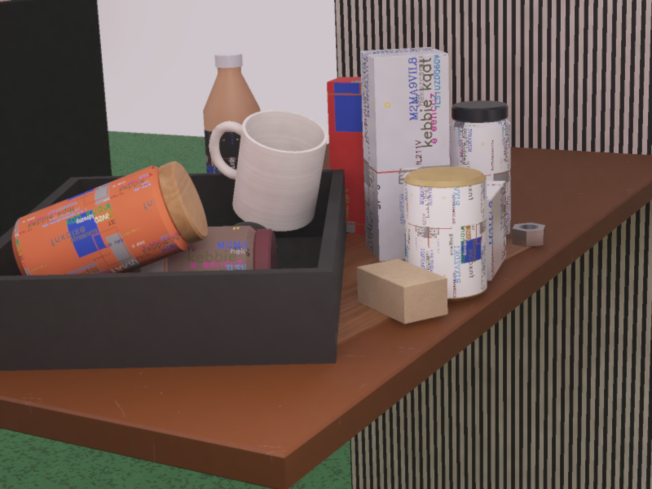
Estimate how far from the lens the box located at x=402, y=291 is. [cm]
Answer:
about 102.9 cm
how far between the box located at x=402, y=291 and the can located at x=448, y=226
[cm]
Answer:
about 8.0 cm
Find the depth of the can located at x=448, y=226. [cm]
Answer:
about 106.9 cm
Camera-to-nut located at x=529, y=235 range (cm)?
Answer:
about 125.8 cm
